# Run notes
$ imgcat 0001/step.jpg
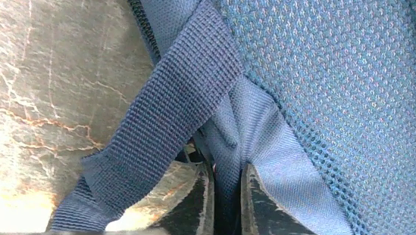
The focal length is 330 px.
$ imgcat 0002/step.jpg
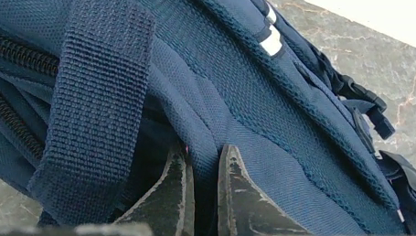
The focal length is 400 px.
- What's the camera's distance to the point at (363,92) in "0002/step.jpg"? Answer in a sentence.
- The z-distance from the camera to the point at (363,92) in "0002/step.jpg" is 35.4 cm.
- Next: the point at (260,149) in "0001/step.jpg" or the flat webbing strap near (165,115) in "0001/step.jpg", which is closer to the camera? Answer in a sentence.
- In the comparison between the point at (260,149) in "0001/step.jpg" and the flat webbing strap near (165,115) in "0001/step.jpg", the closer to the camera is the flat webbing strap near (165,115) in "0001/step.jpg".
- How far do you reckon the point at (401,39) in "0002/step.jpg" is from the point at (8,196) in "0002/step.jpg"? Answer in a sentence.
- Taking depth into account, the point at (401,39) in "0002/step.jpg" and the point at (8,196) in "0002/step.jpg" are 70.6 cm apart.
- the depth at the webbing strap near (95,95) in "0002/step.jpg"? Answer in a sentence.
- The estimated depth of the webbing strap near (95,95) in "0002/step.jpg" from the camera is 10.7 cm.
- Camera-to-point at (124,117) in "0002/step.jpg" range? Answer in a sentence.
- The camera's distance to the point at (124,117) in "0002/step.jpg" comes out to 10.9 cm.
